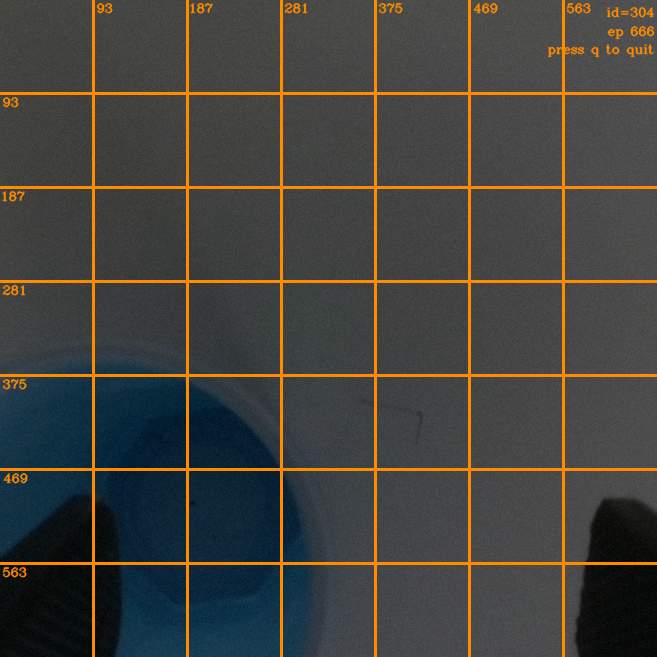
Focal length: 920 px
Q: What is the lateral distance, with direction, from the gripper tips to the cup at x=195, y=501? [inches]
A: Left by 1.2 in
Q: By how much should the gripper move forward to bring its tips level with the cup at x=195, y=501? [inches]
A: 3.3 in
